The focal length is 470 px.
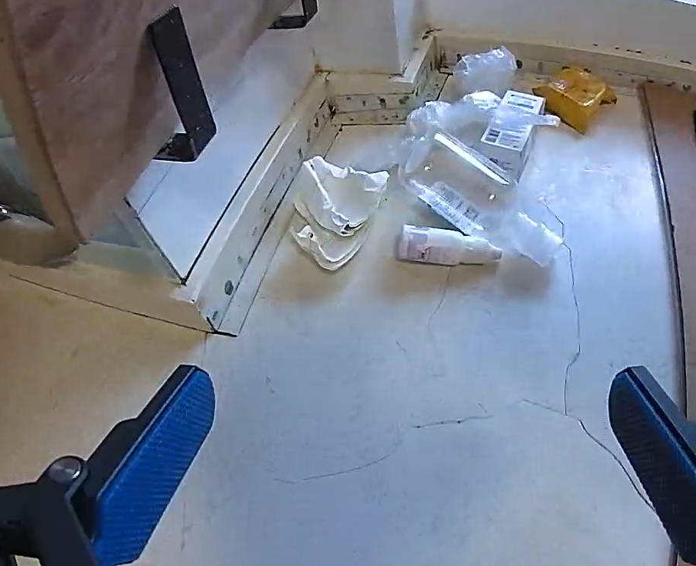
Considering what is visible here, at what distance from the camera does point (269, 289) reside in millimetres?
347

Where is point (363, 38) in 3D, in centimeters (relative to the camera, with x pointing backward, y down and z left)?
(-39.3, -22.3, -1.0)

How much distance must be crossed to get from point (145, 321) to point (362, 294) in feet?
0.57

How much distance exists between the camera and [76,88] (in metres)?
0.14

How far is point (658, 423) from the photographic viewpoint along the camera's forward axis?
0.08 m

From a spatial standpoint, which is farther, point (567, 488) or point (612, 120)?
point (612, 120)

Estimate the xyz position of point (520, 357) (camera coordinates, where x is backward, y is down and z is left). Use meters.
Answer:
(-0.281, 0.048, -0.107)

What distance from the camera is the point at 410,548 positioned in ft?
0.75

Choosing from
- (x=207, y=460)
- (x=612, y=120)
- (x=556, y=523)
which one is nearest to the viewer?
(x=556, y=523)

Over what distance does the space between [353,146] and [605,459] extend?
0.33 m

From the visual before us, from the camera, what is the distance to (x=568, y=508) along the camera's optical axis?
8.73 inches

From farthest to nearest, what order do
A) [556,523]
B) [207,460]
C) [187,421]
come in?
[207,460] > [556,523] > [187,421]

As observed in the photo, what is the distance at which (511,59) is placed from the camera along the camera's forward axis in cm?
38.4

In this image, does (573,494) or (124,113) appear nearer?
(124,113)

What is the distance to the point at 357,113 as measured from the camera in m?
0.45

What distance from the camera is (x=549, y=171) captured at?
0.36m

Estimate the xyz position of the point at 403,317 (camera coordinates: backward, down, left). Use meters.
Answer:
(-0.313, 0.023, -0.037)

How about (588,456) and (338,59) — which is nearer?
(588,456)

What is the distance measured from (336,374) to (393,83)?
274 millimetres

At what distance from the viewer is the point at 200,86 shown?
0.682ft

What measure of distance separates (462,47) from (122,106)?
398 mm

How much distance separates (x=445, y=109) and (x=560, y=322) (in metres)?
0.20

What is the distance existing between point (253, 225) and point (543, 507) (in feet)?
0.92
